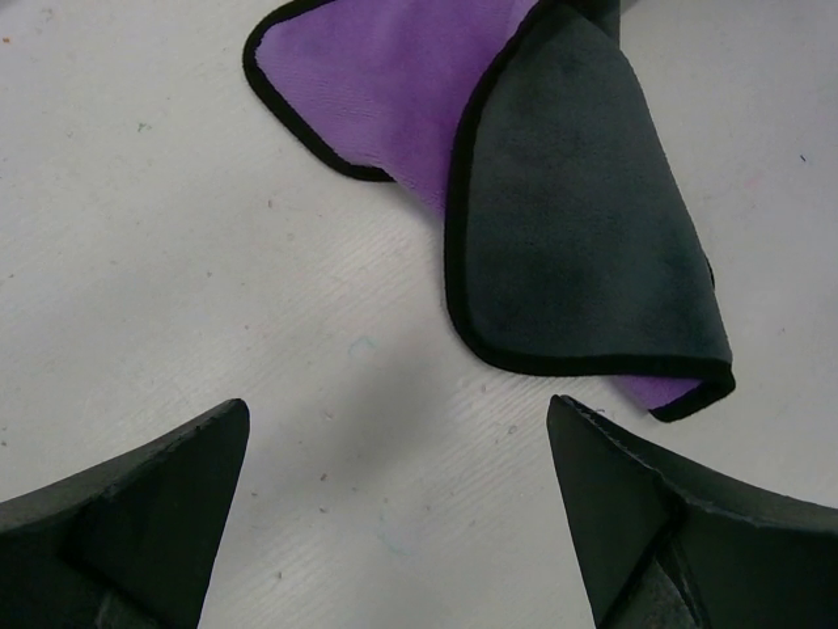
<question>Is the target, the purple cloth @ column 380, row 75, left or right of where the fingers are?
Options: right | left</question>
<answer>left</answer>
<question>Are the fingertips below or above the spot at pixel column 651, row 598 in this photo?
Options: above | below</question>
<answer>above</answer>
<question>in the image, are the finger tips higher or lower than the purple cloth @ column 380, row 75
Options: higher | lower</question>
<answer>lower</answer>
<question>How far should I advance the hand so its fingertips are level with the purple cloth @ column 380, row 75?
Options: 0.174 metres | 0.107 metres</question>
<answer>0.174 metres</answer>
